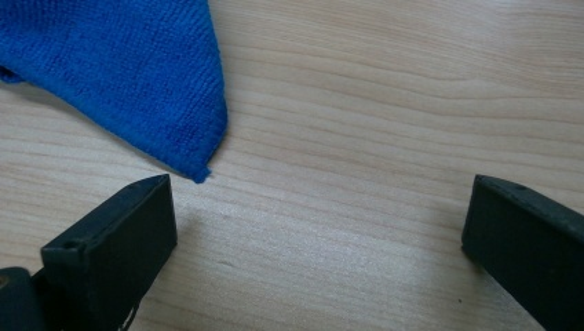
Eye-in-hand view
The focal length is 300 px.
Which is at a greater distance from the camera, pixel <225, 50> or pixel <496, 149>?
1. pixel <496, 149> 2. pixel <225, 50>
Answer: 2. pixel <225, 50>
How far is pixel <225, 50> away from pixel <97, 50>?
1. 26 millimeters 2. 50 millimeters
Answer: 2. 50 millimeters
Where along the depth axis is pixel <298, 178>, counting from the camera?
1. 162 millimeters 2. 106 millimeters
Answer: 2. 106 millimeters
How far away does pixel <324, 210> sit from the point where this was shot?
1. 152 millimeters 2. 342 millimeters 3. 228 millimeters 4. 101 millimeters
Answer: 4. 101 millimeters
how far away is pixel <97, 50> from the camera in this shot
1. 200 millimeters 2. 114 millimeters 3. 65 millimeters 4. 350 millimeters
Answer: 2. 114 millimeters
